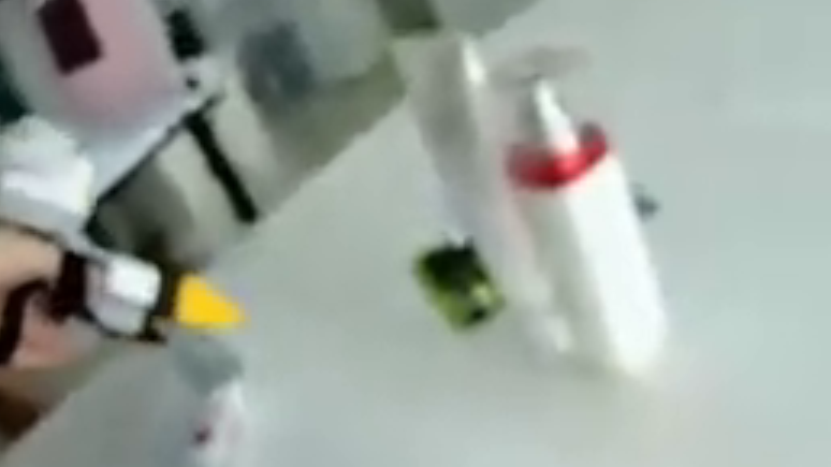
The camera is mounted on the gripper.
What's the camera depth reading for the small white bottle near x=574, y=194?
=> It's 284 mm away.
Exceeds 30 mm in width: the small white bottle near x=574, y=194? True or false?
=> true
